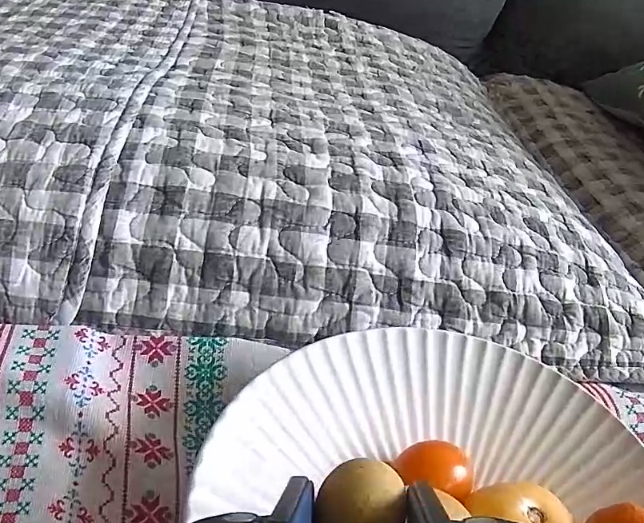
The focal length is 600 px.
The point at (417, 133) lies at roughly 41.8 centimetres from the camera.
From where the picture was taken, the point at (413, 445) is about 22.5 centimetres away.
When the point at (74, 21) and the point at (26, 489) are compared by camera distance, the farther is the point at (74, 21).
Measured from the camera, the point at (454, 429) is 25.3 centimetres away.
